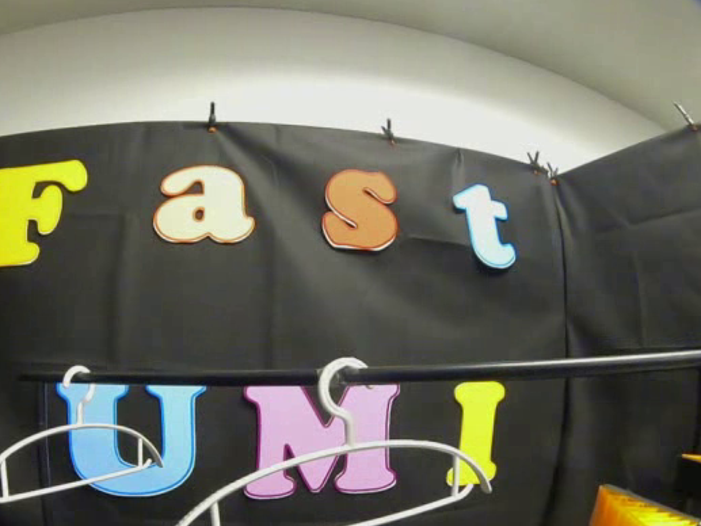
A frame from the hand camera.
Prompt: Estimate how far from the lens the spot at pixel (537, 504) is. (Unit: cm) Just the number.
Response: 102.7

Prompt: Compute the depth of the spot at pixel (336, 340) in camera coordinates. (Unit: cm) Just the number.
Response: 97.8

Prompt: Is the spot at pixel (359, 228) in excess of 200 cm from the lens?
Response: no

